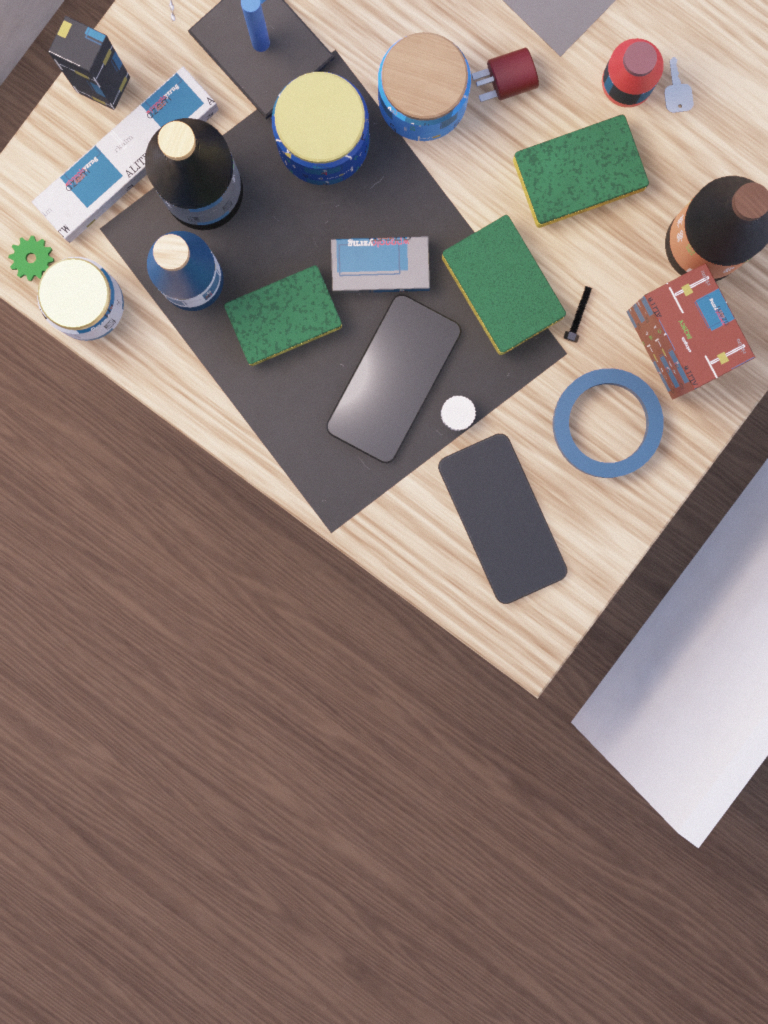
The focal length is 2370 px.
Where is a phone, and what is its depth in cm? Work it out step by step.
Pixel: (393, 378)
Edge pixels: (356, 448), (430, 309)
Size in pixels = √((430 − 356)² + (448 − 309)²) = 157 px
Physical size ≈ 15.0 cm
Distance from the camera = focal length × physical size ÷ size in pixels = 2370 × 15.0 ÷ 157 = 226.4 cm
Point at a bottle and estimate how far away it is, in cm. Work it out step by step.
Pixel: (185, 270)
Edge pixels: (163, 294), (208, 248)
Size in pixels = √((208 − 163)² + (294 − 248)²) = 64 px
Physical size ≈ 5.9 cm
Distance from the camera = focal length × physical size ÷ size in pixels = 2370 × 5.9 ÷ 64 = 218.5 cm
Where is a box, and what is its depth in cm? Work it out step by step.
Pixel: (689, 332)
Edge pixels: (664, 284), (713, 378)
Size in pixels = √((713 − 664)² + (378 − 284)²) = 106 px
Physical size ≈ 9.5 cm
Distance from the camera = focal length × physical size ÷ size in pixels = 2370 × 9.5 ÷ 106 = 212.4 cm
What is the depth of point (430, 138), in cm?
226.5
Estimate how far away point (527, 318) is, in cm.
224.4
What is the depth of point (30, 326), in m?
2.89
